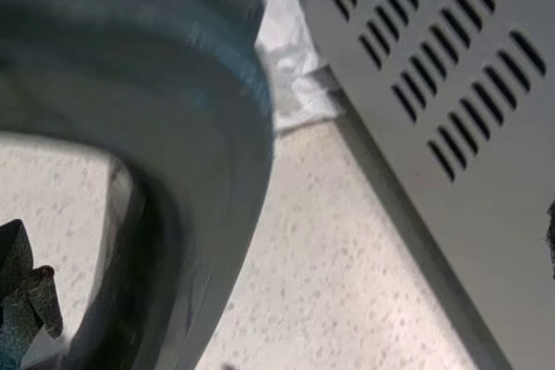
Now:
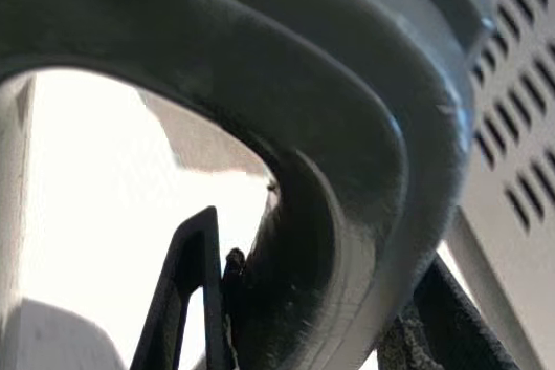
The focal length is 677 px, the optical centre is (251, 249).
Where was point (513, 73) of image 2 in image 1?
[424, 25]
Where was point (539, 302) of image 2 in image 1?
[470, 249]
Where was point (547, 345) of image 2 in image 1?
[481, 291]
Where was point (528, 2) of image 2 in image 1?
out of view
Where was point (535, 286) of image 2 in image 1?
[465, 234]
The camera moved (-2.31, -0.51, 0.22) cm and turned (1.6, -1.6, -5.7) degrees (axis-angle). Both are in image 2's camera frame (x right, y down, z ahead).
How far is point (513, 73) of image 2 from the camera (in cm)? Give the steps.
Same point in image 1: (424, 25)
Lens distortion: small
Without the rotation = (424, 25) rotated by (-1.6, 1.6, 5.7) degrees = (463, 63)
Parallax in x = 463 - 513 = -50 px
Pixels from centre = 463 - 251 = 212 px
Depth = (focal length * move right - pixels from centre * move ahead) / parallax = (677 * (-2.31) - 212 * 0.22) / (-50) = (-1563.87 - 46.64) / (-50) = -1610.51 / (-50) = 32.2 cm
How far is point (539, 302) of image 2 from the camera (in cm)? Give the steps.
Same point in image 1: (470, 249)
Lens distortion: small
Without the rotation = (470, 249) rotated by (-1.6, 1.6, 5.7) degrees = (489, 291)
Parallax in x = 489 - 539 = -50 px
Pixels from centre = 489 - 251 = 238 px
Depth = (focal length * move right - pixels from centre * move ahead) / parallax = (677 * (-2.31) - 238 * 0.22) / (-50) = (-1563.87 - 52.36) / (-50) = -1616.23 / (-50) = 32.3 cm
